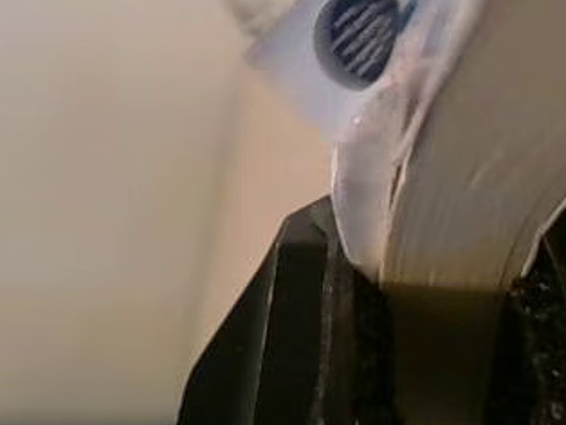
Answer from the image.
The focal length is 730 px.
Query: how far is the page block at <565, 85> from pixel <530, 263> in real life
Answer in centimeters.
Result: 1.8 cm.
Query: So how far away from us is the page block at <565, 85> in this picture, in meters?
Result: 0.060 m.
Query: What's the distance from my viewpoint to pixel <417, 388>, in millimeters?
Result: 76 mm.
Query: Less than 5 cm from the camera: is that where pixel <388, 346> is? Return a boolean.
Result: False
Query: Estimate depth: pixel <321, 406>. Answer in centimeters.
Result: 6.3 cm.
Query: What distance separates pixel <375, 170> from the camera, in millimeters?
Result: 68 mm.
